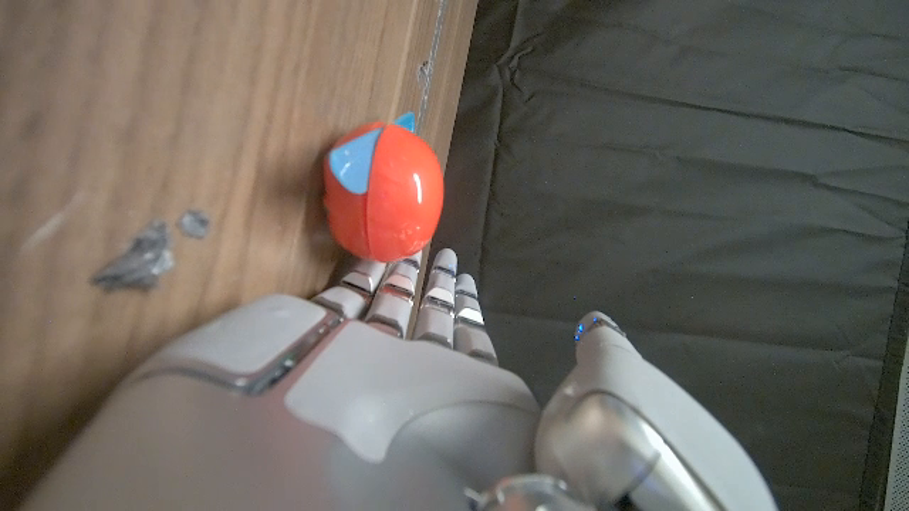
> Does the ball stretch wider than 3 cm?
yes
